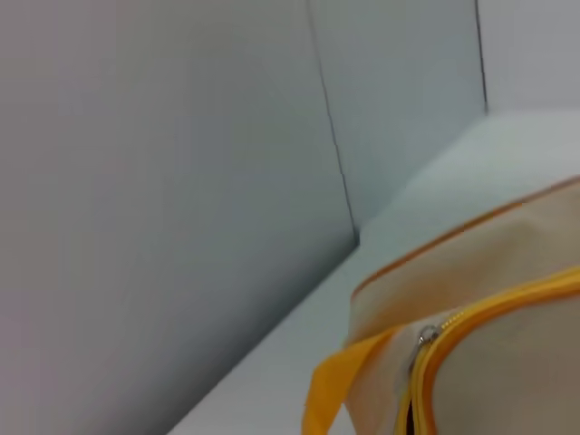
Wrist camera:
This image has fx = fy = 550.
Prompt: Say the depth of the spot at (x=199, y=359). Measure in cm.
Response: 42.8 cm

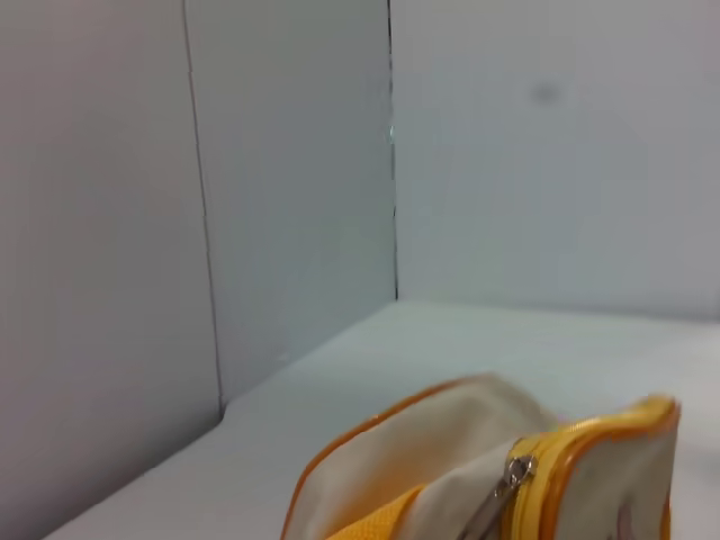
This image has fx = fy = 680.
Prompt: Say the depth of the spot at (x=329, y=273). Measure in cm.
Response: 80.2 cm

